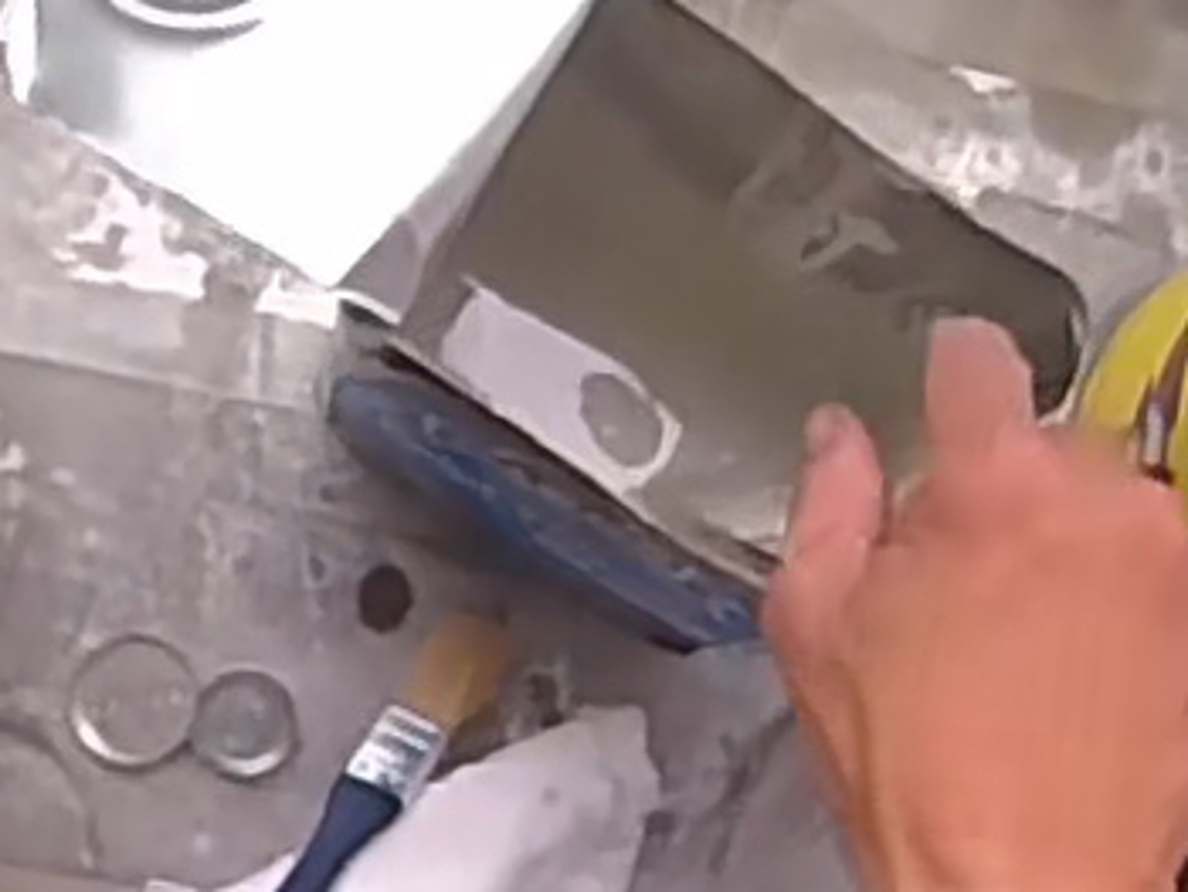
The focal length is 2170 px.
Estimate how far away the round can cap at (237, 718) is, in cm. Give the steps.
Opposite edges: (243, 667), (243, 782)
Physical size ≈ 3.8 cm
Size in pixels = 782 - 667 = 115 px
Depth = focal length · physical size / size in pixels = 2170 · 3.8 / 115 = 71.7 cm
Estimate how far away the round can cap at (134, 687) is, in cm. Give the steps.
Opposite edges: (131, 631), (131, 772)
Physical size ≈ 4.6 cm
Size in pixels = 772 - 631 = 141 px
Depth = focal length · physical size / size in pixels = 2170 · 4.6 / 141 = 70.8 cm
